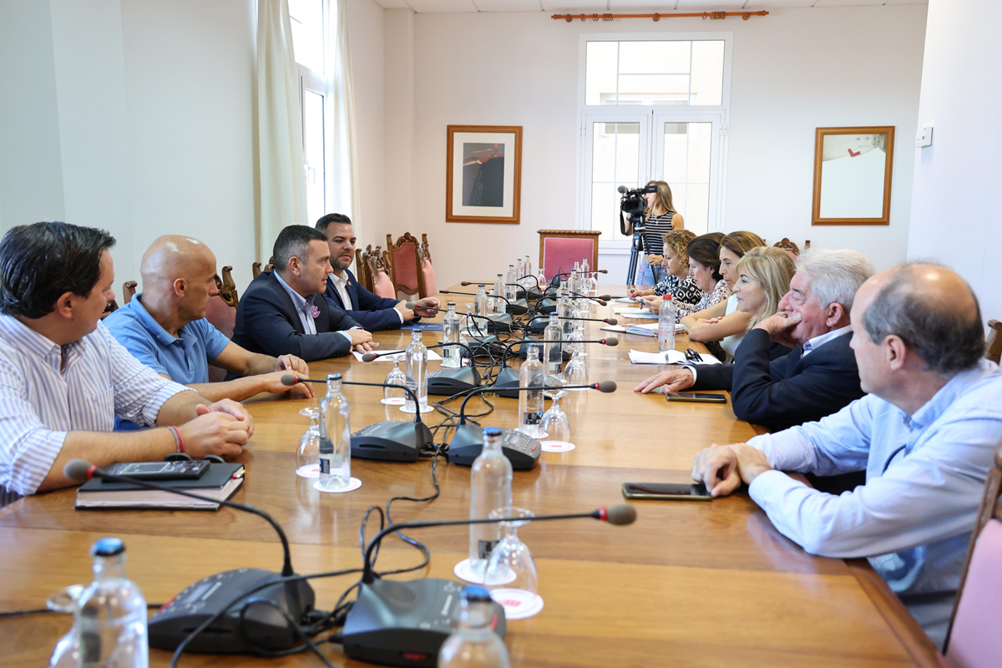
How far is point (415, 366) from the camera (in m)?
2.133
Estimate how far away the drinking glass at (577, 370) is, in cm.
231.8
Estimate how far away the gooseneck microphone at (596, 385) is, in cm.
165.2
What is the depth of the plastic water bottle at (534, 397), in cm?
188.0
